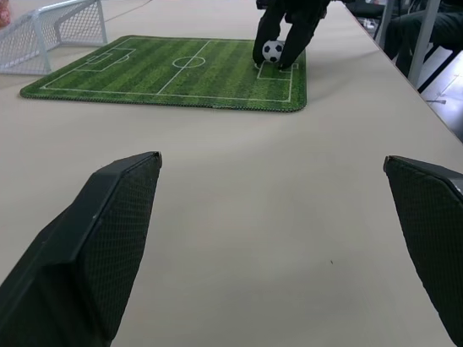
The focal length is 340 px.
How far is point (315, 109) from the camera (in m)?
0.26
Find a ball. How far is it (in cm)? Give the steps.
Location: (272, 49)
Opposite edges: (268, 62), (275, 41)
Size in the image = √((275 - 268)² + (62 - 41)²) = 22 px
True size ≈ 2.1 cm
Depth = focal length · true size / size in the image = 340 · 2.1 / 22 = 32.5 cm
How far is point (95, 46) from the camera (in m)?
0.39
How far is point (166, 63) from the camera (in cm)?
33.6
